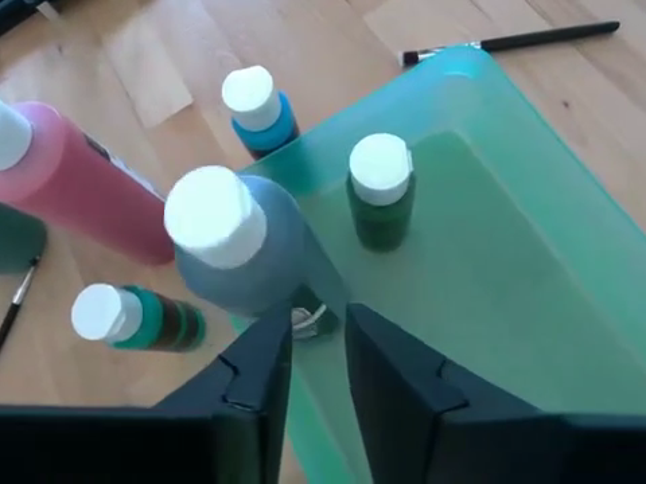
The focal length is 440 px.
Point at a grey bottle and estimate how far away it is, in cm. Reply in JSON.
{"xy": [252, 260], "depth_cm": 13.7}
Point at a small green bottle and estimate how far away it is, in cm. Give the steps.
Position in the image: (127, 316)
Edges: (137, 348), (140, 288)
Apparent size = √((140 - 137)² + (348 - 288)²) = 60 px
Real size ≈ 3.1 cm
Distance = focal length × real size / apparent size = 440 × 3.1 / 60 = 22.7 cm
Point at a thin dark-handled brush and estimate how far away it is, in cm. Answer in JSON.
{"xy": [19, 296], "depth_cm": 33.2}
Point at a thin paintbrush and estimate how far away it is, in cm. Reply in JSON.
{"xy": [575, 32], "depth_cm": 28.2}
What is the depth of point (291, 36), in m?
0.338
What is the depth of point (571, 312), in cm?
24.6
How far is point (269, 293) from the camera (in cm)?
14.9
